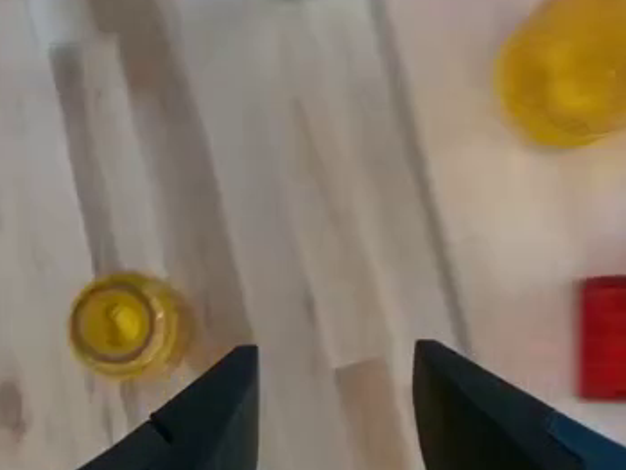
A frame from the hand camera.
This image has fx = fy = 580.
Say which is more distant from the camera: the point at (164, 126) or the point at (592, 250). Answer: The point at (164, 126)
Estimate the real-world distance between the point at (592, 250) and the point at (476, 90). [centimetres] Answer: ~8.7 cm
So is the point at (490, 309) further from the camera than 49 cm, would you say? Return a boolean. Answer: False
